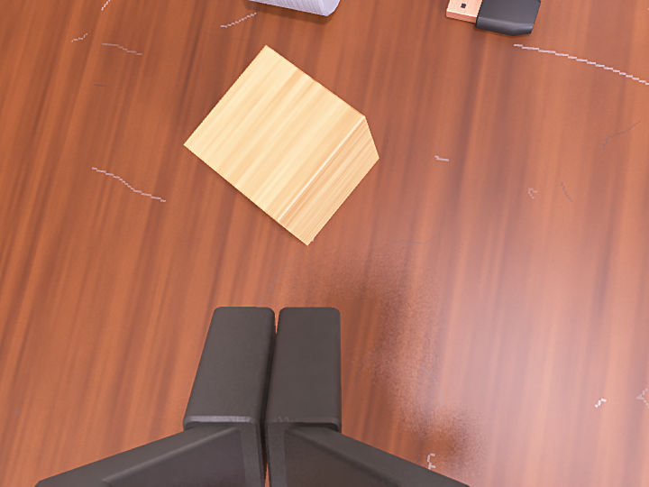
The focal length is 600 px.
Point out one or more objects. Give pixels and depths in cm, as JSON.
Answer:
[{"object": "USB stick", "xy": [497, 14], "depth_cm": 22.5}, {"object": "cube", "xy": [286, 144], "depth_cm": 19.3}]

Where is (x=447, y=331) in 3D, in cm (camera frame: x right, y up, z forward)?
(4.4, -3.1, 21.5)

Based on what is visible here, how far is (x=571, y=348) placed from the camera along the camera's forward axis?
0.207m

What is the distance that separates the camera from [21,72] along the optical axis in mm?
271

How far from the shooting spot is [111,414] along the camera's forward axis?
0.769ft

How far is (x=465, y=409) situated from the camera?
0.688 feet

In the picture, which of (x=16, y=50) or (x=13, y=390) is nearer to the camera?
(x=13, y=390)

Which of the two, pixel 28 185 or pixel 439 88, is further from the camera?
pixel 28 185

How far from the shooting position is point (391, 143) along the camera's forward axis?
0.232 metres

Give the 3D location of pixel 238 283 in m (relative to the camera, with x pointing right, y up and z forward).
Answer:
(-0.033, -0.016, 0.234)

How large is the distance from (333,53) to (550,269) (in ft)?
0.387

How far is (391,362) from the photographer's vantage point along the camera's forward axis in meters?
0.217

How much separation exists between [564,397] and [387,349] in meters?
0.062

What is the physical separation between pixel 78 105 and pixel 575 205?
8.14 inches

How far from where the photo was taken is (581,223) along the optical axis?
213mm

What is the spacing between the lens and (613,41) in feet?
0.729

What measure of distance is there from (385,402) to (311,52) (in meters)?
0.140

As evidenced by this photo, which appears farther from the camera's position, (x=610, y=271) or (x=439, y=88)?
(x=439, y=88)
